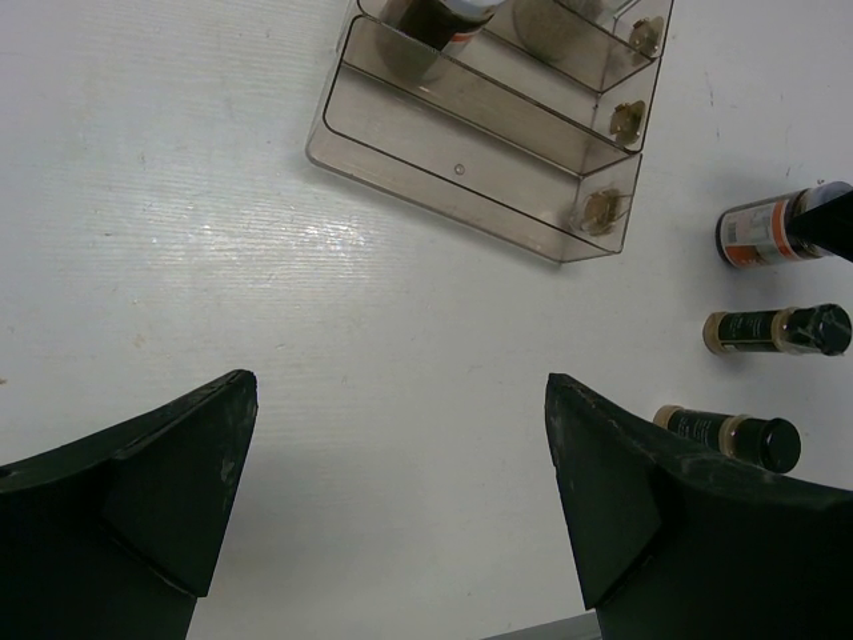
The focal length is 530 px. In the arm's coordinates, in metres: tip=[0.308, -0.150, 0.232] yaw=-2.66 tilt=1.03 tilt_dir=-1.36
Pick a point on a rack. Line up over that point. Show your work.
Rack: at (511, 139)
Going straight down, the gripper lands at: (277, 375)
Error right in the image ≈ 0.178 m
Error up in the image ≈ 0.189 m
Image right, in the arm's axes = (cos(yaw), sin(yaw)) = (cos(-2.66), sin(-2.66)) = (-0.886, -0.463)
Image up, in the arm's axes = (-sin(yaw), cos(yaw)) = (0.463, -0.886)
Move = error right * image right + error up * image up = 0.178 * (-0.886, -0.463) + 0.189 * (0.463, -0.886) = (-0.070, -0.250) m
Target = tip + move = (0.308, -0.150) + (-0.070, -0.250) = (0.238, -0.400) m
Length of the move = sqrt((-0.070)^2 + (-0.250)^2) = 0.260 m
Lined up to begin with (within 0.02 m)? 0.260 >= 0.02, so no
